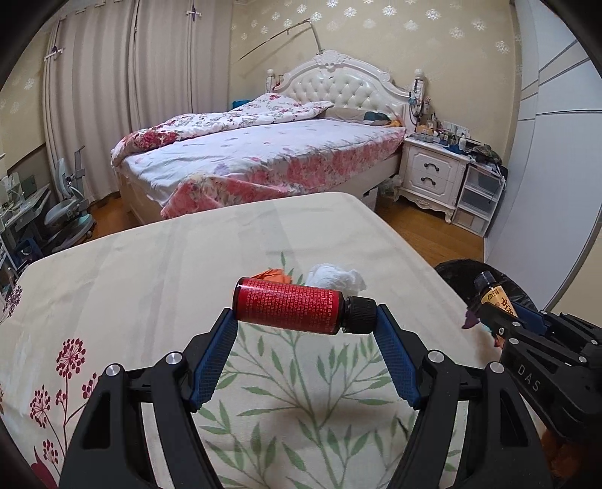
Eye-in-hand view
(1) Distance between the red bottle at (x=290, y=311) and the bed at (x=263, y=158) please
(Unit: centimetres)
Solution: 65.6
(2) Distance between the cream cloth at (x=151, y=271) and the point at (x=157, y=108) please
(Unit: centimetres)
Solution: 278.7
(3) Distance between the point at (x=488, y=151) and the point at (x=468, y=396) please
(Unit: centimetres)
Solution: 193.1
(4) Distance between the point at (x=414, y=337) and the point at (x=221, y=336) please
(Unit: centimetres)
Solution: 8.2
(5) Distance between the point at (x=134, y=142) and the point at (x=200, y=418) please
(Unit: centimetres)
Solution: 132.5
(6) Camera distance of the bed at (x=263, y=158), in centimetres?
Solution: 66.7
